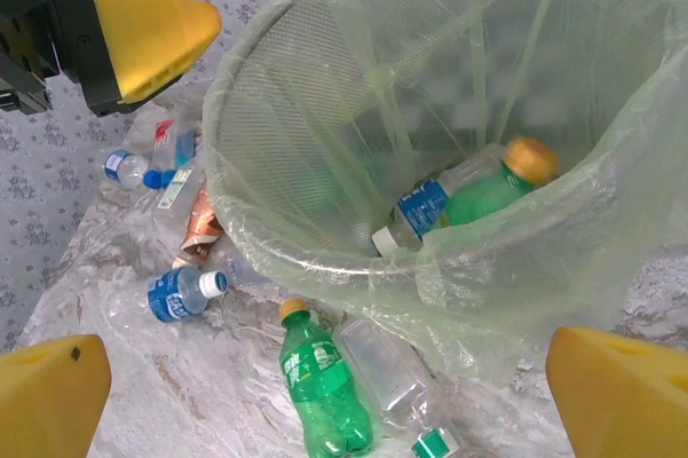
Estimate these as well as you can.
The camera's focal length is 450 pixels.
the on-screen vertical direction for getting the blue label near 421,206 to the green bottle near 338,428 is down
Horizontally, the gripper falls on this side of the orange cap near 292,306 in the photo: right
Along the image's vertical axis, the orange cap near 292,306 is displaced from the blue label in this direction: down.
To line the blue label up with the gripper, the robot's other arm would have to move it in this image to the left.
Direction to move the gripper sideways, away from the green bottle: left.
